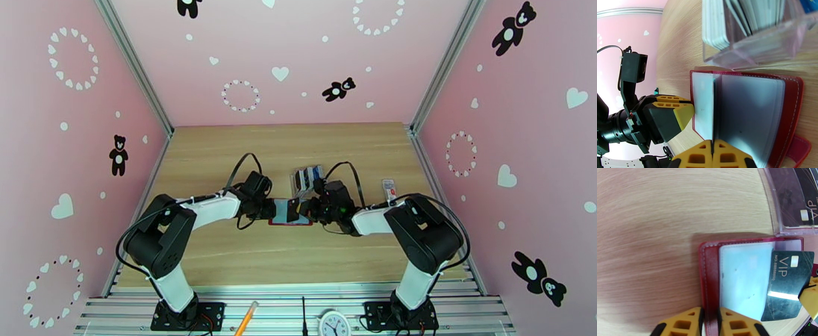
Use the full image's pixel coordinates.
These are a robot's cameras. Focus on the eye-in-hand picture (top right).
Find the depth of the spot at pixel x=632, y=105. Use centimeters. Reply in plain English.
From the lens, the spot at pixel x=632, y=105 is about 14.7cm away.
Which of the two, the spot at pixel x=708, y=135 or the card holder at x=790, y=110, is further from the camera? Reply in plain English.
Seen from the camera, of the spot at pixel x=708, y=135 and the card holder at x=790, y=110 the further one is the spot at pixel x=708, y=135.
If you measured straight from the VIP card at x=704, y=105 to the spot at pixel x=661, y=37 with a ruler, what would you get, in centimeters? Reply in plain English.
From the VIP card at x=704, y=105 to the spot at pixel x=661, y=37 it is 45.3cm.
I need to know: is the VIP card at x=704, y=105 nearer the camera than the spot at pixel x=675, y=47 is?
yes
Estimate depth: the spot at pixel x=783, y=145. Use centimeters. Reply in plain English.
Measured from the camera, the spot at pixel x=783, y=145 is 6.7cm away.
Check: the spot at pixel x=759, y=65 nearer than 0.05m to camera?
no
